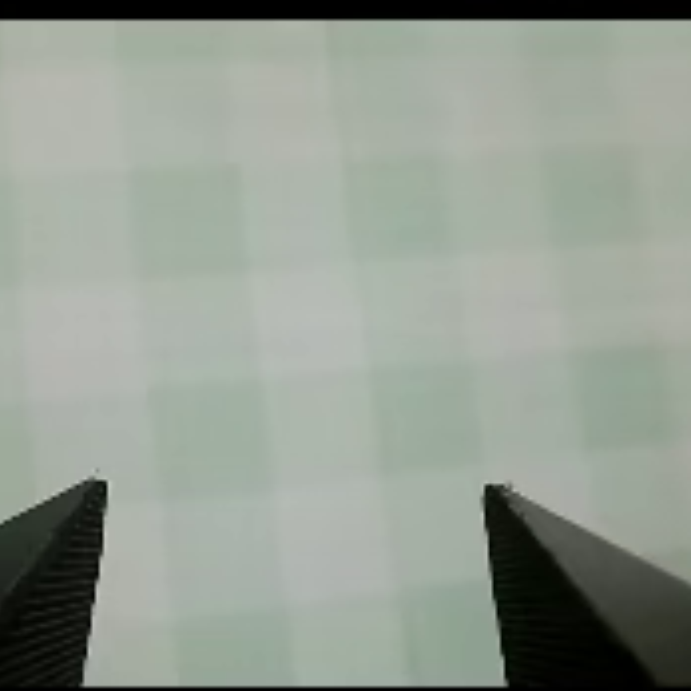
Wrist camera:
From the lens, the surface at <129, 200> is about 13.1 inches away.
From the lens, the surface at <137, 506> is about 12.4 inches away.
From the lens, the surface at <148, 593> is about 12.3 inches away.
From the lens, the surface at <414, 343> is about 13.7 inches away.
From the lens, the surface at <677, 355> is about 14.6 inches away.
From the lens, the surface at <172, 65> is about 13.5 inches away.
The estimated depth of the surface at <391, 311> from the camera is 13.7 inches.
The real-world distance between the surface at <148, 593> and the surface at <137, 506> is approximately 1.1 inches.
